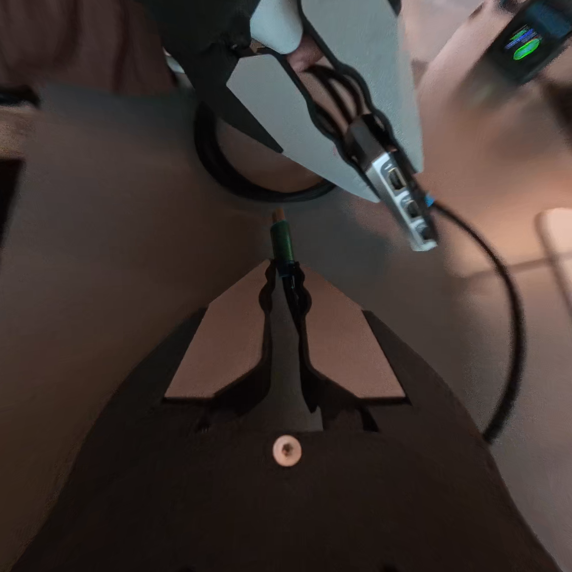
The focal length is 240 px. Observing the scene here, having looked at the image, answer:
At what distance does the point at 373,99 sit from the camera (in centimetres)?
11.0

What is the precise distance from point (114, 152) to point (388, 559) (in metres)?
0.231

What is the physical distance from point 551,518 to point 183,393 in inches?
10.82

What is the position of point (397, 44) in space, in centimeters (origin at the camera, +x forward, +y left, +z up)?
(9.8, -4.6, 9.9)

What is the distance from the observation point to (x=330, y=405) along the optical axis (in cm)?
7.1

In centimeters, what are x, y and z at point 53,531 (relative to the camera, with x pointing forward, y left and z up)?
(4.2, 4.1, -4.3)

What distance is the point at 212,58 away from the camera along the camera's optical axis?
0.113m

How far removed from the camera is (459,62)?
31.5cm

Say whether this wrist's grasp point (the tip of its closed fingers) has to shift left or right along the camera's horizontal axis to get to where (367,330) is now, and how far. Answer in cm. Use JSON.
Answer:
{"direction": "right", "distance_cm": 3.0}

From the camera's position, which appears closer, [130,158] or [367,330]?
[367,330]

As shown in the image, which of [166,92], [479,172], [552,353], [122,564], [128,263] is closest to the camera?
[122,564]

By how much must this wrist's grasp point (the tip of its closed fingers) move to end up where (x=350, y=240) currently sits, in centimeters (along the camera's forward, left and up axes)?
(4.1, -5.3, 2.3)

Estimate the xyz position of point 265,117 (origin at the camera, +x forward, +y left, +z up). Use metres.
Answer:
(0.123, 0.011, 0.086)

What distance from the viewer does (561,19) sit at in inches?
11.33

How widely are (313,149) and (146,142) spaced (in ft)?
0.426

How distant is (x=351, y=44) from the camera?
0.331 ft

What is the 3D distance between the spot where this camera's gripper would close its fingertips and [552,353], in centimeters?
25.6

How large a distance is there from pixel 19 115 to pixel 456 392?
0.358 meters

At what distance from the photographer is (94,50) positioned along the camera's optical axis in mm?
154

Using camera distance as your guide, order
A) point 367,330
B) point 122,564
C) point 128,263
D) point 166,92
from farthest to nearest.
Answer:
point 166,92 → point 128,263 → point 367,330 → point 122,564

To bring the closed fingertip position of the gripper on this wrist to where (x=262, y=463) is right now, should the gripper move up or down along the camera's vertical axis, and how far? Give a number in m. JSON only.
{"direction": "down", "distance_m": 0.049}

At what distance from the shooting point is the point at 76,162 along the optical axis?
6.22 inches

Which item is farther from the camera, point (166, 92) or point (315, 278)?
point (166, 92)

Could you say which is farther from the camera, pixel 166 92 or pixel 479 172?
pixel 479 172

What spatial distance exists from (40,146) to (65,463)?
0.188m

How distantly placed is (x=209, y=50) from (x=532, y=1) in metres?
0.443

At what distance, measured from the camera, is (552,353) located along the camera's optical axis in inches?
8.39
